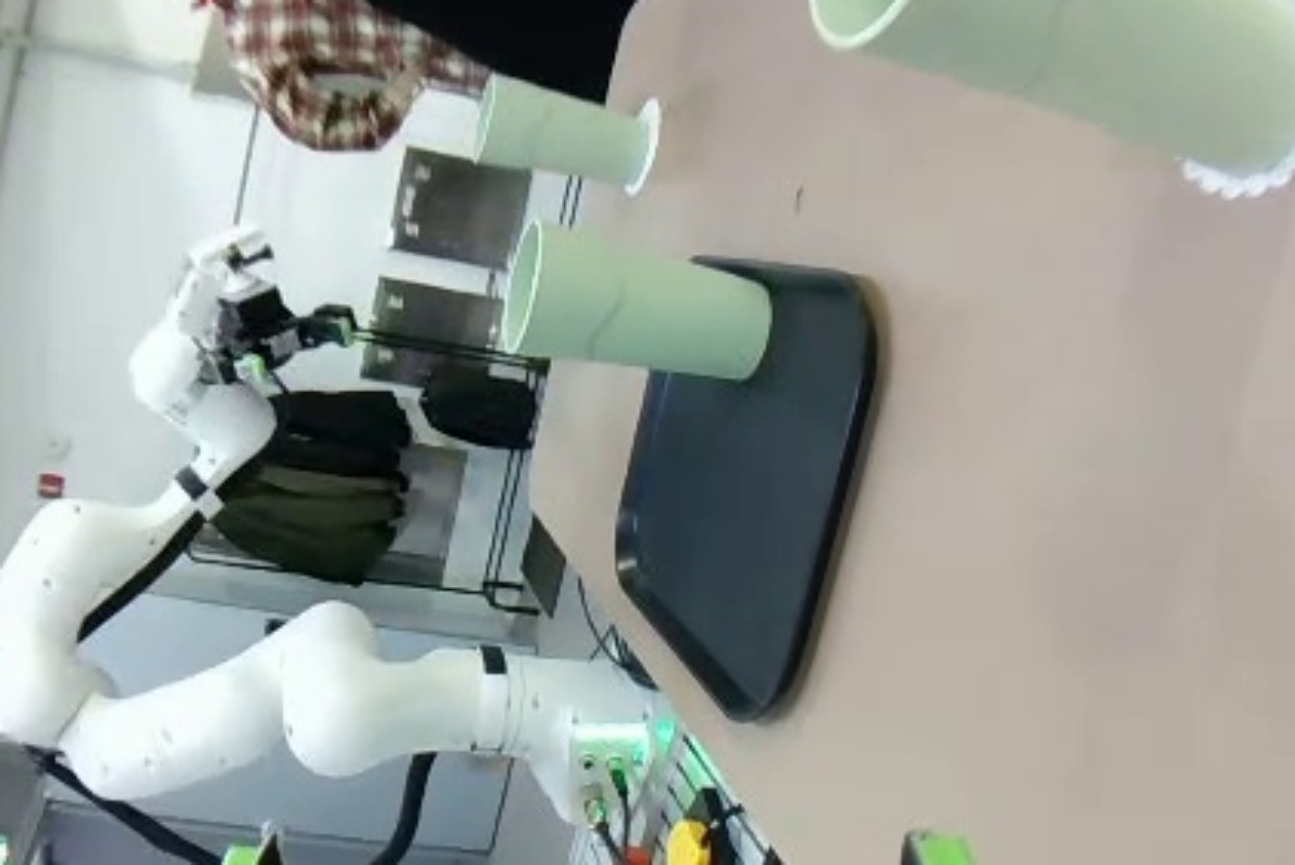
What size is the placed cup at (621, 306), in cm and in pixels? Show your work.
Physical size ≈ 17.1 cm
Edge pixels: (507, 284), (767, 336)
Size in pixels = sqrt((767 - 507)^2 + (336 - 284)^2) = 265 px
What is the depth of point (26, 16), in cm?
367.5
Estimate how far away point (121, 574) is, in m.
1.149
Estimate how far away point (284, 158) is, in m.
4.128
